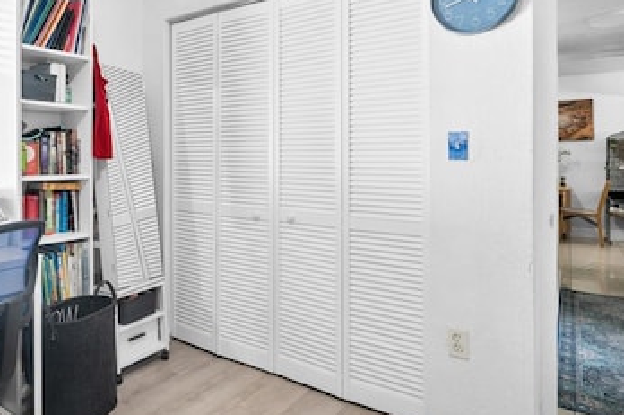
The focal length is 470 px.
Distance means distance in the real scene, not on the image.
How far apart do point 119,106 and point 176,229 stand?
912 millimetres

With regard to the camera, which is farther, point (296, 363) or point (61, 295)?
point (296, 363)

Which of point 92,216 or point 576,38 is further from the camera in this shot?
point 576,38

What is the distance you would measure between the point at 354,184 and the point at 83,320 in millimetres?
1487

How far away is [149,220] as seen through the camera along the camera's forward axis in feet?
9.47

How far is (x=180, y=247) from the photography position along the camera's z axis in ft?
10.2

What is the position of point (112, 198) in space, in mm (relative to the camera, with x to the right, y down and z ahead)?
(-1183, -50, 2597)

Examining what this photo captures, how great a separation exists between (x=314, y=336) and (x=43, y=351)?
54.6 inches

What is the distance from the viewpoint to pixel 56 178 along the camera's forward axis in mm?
2144

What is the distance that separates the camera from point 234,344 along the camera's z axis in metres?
2.97

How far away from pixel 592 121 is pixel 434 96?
23.1 ft

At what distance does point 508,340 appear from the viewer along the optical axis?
2.19m

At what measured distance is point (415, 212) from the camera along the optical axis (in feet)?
7.83

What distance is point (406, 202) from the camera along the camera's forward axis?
2400 mm

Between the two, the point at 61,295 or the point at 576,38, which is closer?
the point at 61,295

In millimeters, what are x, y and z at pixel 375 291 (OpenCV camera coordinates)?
(284, 406, 2516)

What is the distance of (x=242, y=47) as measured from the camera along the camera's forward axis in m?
2.72

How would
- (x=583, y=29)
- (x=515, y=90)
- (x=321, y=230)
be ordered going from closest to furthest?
(x=515, y=90) → (x=321, y=230) → (x=583, y=29)

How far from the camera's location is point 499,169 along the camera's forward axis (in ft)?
6.98

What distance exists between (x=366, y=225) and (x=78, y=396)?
1.60 metres

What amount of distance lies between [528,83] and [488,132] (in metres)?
0.23

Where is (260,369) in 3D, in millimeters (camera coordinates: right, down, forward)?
(-333, 942, 2885)

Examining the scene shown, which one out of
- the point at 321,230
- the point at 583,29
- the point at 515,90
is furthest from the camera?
the point at 583,29
